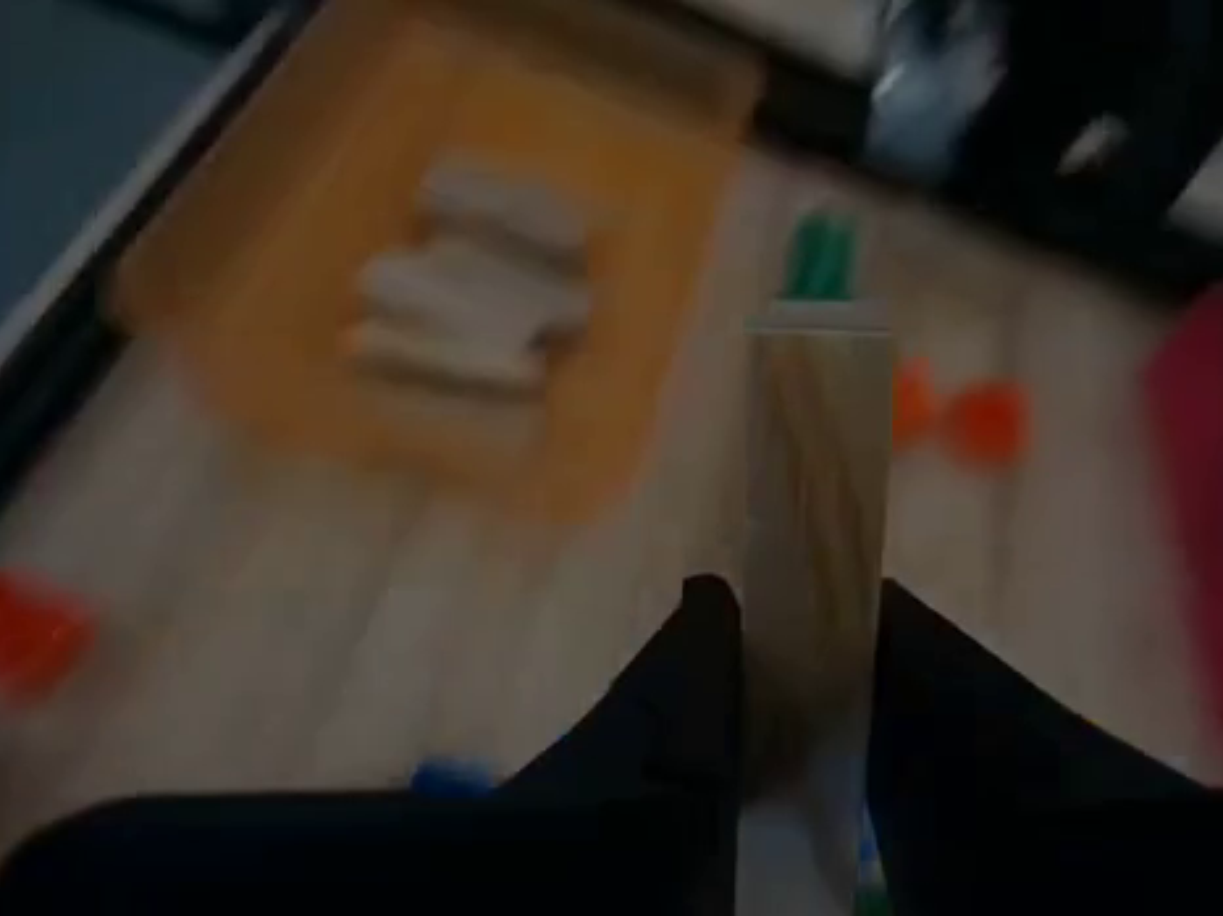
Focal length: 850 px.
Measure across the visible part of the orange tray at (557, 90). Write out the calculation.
Physical size: about 20.8 cm
Opposite edges: (210, 152), (688, 302)
Size in the image = sqrt((688 - 210)^2 + (302 - 152)^2) = 501 px
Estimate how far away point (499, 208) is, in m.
0.389
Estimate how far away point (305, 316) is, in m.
0.363
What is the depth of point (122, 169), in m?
0.388
